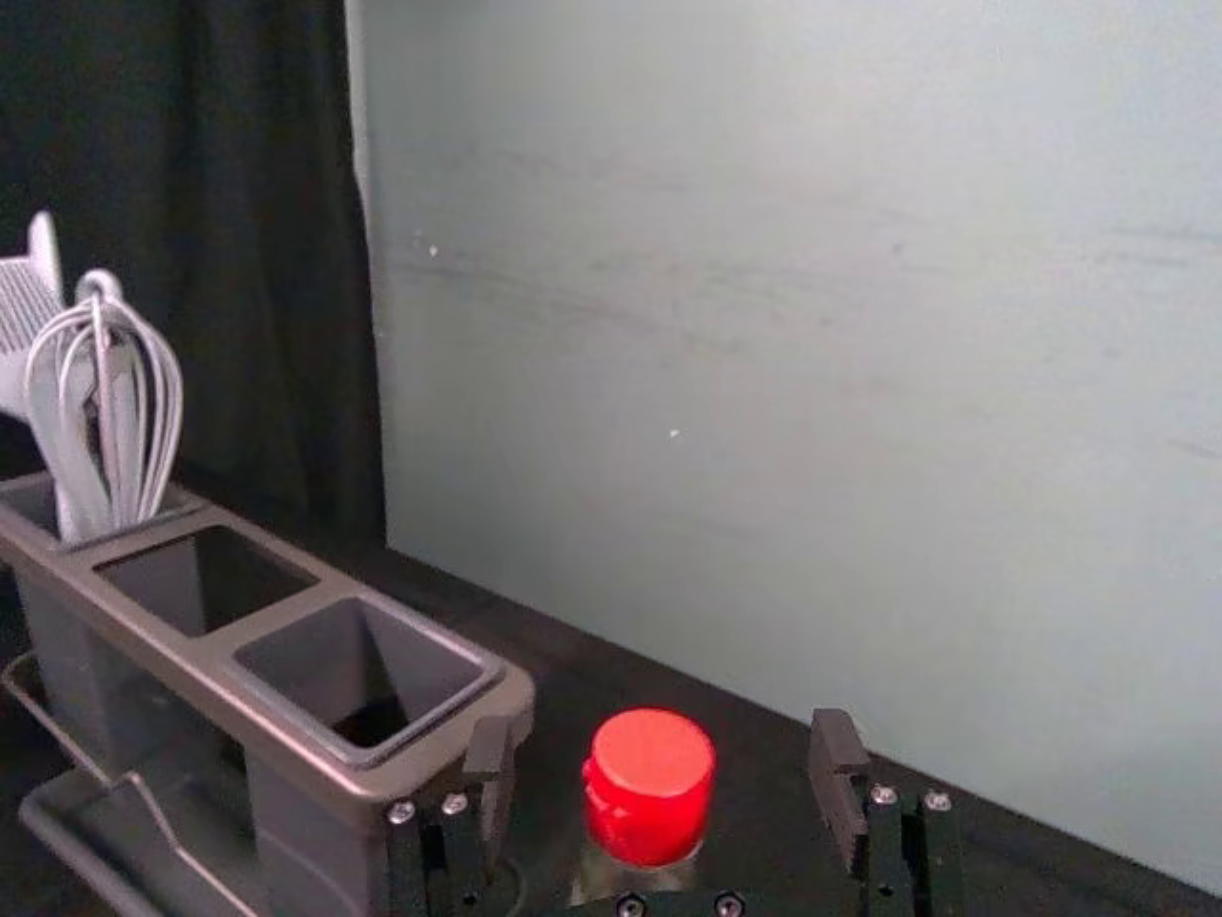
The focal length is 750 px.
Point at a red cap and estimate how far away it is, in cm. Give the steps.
Position in the image: (646, 772)
Edges: (585, 780), (708, 794)
Apparent size = √((708 - 585)² + (794 - 780)²) = 124 px
Actual size ≈ 2.9 cm
Distance from the camera = focal length · actual size / apparent size = 750 · 2.9 / 124 = 17.5 cm
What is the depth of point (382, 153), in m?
0.860
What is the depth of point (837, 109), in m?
0.614
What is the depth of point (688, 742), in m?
0.182
